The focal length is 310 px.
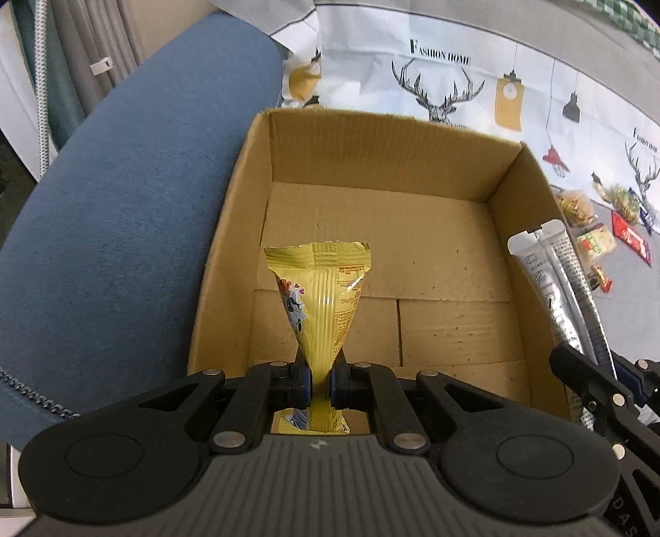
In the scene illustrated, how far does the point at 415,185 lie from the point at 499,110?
1.123 feet

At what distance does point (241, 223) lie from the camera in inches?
8.82

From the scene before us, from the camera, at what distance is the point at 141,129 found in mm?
199

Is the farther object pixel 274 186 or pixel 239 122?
pixel 274 186

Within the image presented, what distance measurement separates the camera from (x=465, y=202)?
0.335 m

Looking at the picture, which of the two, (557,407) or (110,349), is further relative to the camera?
(557,407)

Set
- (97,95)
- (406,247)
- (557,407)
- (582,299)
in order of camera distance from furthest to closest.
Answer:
(97,95)
(406,247)
(557,407)
(582,299)

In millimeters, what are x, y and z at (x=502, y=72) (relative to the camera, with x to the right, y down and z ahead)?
(344, -384, 410)

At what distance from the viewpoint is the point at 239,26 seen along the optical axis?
327mm

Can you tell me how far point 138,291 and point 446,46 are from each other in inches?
23.24

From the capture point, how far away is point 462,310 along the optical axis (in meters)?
0.275

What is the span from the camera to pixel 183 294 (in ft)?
0.607

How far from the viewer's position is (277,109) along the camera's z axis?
25.2cm

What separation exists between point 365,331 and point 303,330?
0.163 meters

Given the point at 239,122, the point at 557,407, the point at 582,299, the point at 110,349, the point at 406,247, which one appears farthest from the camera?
the point at 406,247

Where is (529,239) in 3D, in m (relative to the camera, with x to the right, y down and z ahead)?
(0.115, -0.020, 0.141)

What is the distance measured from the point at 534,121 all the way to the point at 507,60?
13.4cm

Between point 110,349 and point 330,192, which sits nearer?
point 110,349

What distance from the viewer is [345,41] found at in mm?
411

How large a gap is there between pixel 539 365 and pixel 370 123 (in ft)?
0.922

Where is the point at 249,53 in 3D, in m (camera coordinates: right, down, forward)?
(-0.091, -0.284, 0.309)

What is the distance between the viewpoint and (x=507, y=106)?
1.465 feet

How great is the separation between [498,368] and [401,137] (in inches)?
9.55
